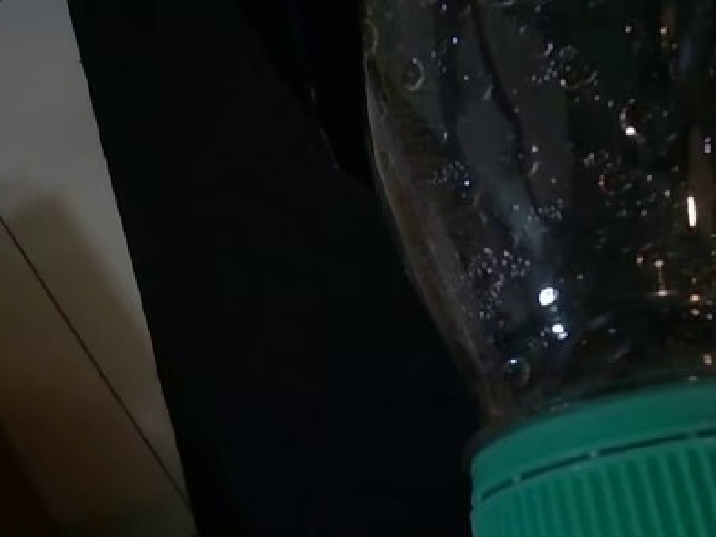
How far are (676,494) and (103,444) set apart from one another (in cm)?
89.1

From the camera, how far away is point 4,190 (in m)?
0.86

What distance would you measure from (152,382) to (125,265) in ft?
0.44

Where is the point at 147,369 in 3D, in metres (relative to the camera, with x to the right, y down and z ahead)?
(-0.231, 0.113, 0.837)

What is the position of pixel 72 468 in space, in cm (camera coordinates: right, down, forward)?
(-33.2, 23.5, 89.2)

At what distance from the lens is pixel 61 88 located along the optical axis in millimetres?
808

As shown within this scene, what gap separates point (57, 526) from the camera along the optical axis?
2.984 ft

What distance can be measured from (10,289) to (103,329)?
12.6 centimetres

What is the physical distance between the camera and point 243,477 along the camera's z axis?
0.81 m

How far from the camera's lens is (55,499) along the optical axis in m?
0.91

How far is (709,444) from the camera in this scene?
0.06m

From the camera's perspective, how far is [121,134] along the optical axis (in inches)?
31.09

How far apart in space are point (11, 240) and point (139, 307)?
0.17 meters

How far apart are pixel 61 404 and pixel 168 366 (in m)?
0.16

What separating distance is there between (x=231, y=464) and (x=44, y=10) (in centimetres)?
51.9

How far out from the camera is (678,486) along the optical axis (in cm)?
6.2

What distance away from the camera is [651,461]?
6.2 cm

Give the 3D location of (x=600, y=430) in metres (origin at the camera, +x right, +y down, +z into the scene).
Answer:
(0.021, 0.014, 0.062)
